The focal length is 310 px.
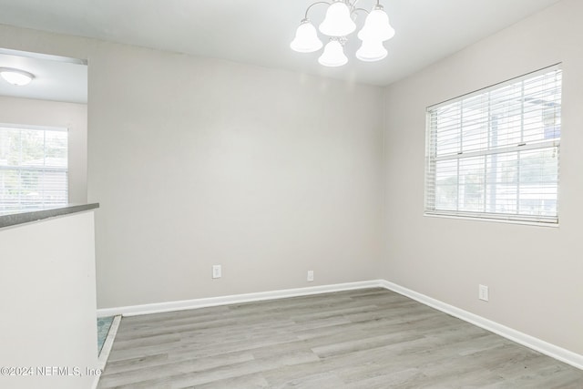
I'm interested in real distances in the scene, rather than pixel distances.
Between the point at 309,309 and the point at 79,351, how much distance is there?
2.09m

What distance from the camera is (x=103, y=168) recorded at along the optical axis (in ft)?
9.68

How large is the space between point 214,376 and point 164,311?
1.37m

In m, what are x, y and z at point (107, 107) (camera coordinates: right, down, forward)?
(-1.74, -0.82, 2.96)

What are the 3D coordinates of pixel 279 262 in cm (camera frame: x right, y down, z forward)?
(-14, 78, 356)

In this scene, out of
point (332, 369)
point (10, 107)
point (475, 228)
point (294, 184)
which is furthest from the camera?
point (10, 107)

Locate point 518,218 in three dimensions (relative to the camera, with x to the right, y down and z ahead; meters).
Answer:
(1.86, 0.19, 2.57)

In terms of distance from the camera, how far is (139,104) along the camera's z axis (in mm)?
3051

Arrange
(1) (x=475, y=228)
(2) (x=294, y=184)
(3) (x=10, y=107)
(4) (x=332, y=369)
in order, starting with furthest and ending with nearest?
(3) (x=10, y=107), (2) (x=294, y=184), (1) (x=475, y=228), (4) (x=332, y=369)

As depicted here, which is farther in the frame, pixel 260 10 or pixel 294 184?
pixel 294 184

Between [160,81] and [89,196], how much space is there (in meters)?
1.29

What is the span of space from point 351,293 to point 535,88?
2.66m

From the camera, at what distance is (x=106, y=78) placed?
2949mm

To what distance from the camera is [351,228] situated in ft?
12.9

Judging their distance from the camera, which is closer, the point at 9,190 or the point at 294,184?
the point at 294,184

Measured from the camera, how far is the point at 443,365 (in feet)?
7.00

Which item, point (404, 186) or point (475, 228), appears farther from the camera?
point (404, 186)

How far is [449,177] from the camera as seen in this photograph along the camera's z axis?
10.8 feet

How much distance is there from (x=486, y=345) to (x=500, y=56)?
2.39 meters

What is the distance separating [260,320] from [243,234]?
927 mm

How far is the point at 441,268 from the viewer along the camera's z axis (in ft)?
10.6

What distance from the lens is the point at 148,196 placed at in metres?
3.08

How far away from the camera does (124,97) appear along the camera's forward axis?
9.86 feet
